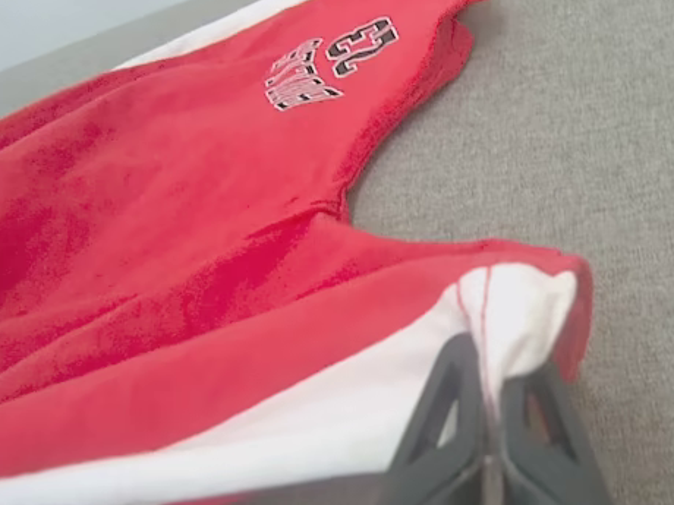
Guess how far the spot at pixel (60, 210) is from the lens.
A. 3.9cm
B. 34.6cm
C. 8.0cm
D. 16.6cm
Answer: B.
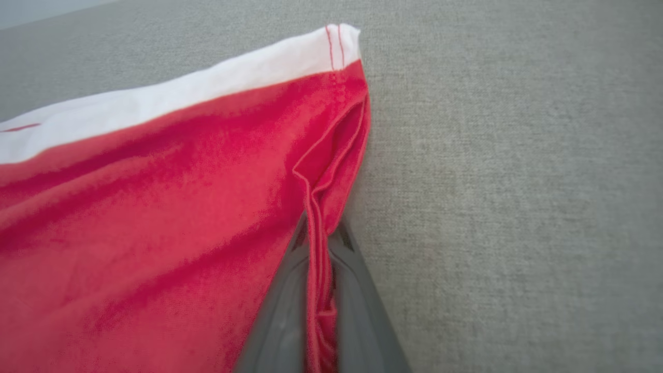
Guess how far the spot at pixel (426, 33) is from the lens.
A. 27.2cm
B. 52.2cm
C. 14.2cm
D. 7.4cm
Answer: C.
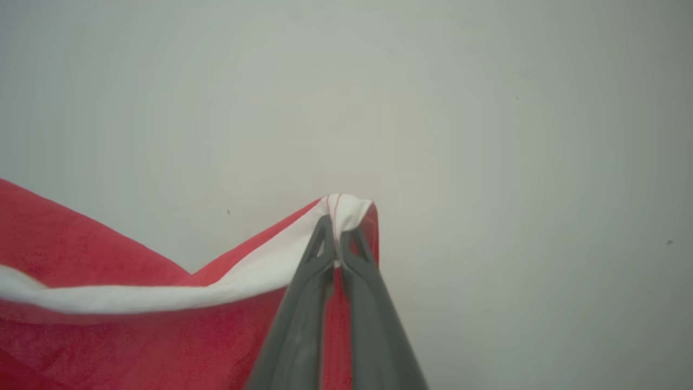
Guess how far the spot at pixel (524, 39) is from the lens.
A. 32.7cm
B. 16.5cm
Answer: A.
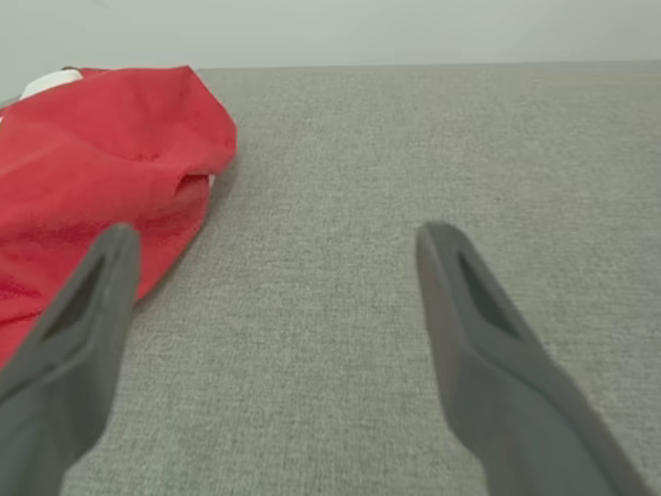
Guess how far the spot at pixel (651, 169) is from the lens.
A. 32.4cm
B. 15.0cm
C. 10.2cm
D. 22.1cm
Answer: A.
